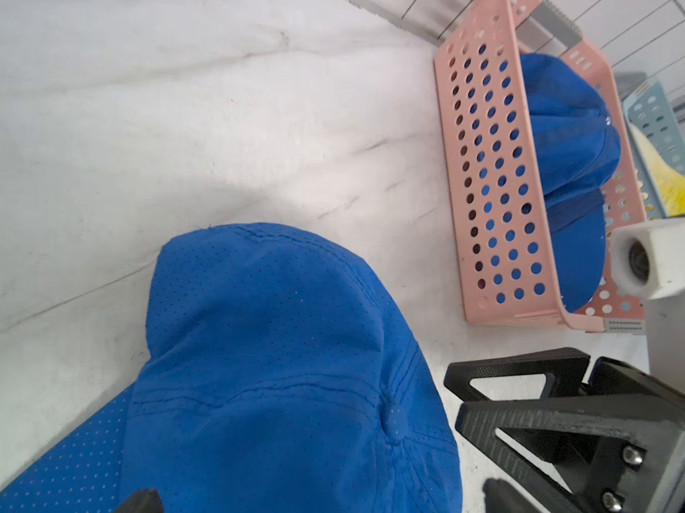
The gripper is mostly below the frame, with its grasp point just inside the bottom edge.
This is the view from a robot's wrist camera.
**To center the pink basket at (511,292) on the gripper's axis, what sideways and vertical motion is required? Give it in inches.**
Go 6.3 in right and 1.1 in down.

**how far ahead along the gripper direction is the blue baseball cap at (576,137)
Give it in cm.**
Roughly 27.8 cm ahead of the tips.

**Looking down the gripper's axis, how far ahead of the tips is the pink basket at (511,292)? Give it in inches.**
Around 7.3 in to go.

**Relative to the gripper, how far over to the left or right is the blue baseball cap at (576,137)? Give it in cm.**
Best guess: 24.1 cm right.

